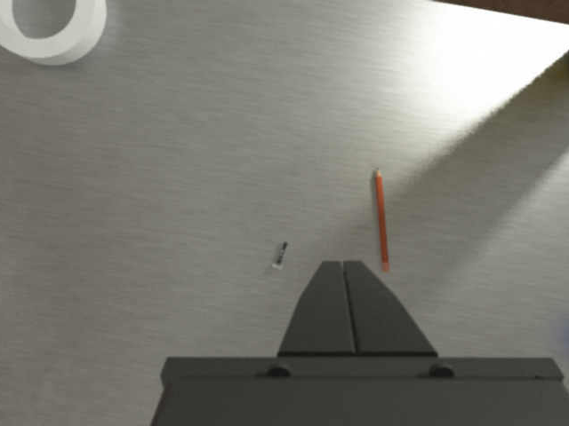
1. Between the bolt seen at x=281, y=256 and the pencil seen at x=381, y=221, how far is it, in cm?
11.2 centimetres
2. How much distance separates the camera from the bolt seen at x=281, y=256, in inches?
16.8 inches
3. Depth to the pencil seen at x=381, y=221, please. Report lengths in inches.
16.7 inches
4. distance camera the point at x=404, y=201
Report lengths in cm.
43.1 centimetres
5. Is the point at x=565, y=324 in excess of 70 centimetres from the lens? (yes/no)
no
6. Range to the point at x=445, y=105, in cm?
42.4 centimetres
